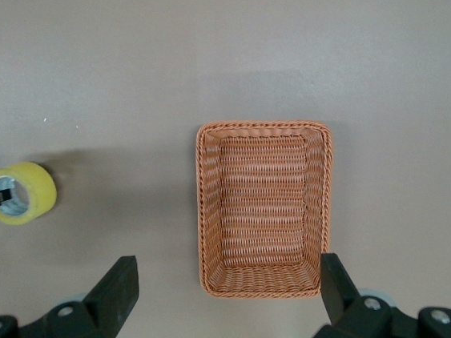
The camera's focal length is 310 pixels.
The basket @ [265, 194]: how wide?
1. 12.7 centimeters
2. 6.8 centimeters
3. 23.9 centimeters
3
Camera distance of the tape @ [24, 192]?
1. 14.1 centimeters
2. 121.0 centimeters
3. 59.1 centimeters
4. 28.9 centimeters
3
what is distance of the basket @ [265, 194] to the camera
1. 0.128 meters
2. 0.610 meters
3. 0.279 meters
2
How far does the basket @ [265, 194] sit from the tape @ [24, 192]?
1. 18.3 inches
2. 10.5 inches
1
